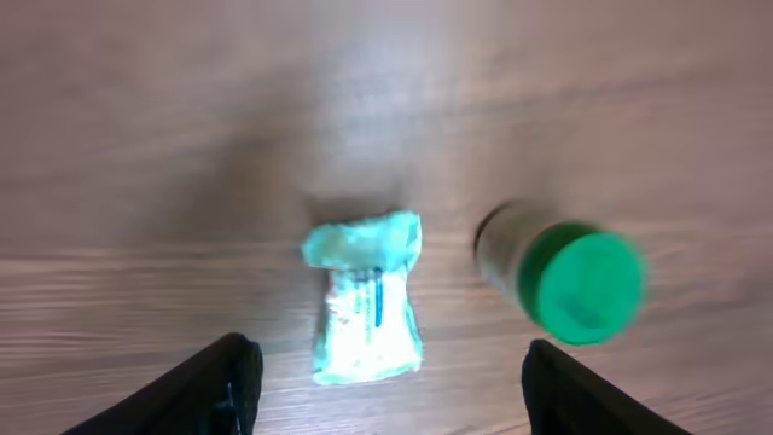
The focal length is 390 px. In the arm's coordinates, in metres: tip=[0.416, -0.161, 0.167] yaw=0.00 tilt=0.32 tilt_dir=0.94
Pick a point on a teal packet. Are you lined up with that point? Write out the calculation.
Teal packet: pixel (368, 349)
Going straight down, the gripper lands at: (339, 229)
Error right in the picture ≈ 0.018 m
Error up in the picture ≈ -0.081 m
Picture right, in the arm's axes = (cos(yaw), sin(yaw)) = (cos(0.00), sin(0.00)) = (1.000, 0.000)
Picture up, in the arm's axes = (-sin(yaw), cos(yaw)) = (0.000, 1.000)
Move = error right × picture right + error up × picture up = 0.018 × (1.000, 0.000) + (-0.081) × (0.000, 1.000) = (0.018, -0.081) m
New position = tip + move = (0.416, -0.161) + (0.018, -0.081) = (0.434, -0.242) m
Distance to move = √(0.018² + (-0.081)²) = 0.083 m
Lined up (within 0.02 m)? 0.083 ≥ 0.02, so no
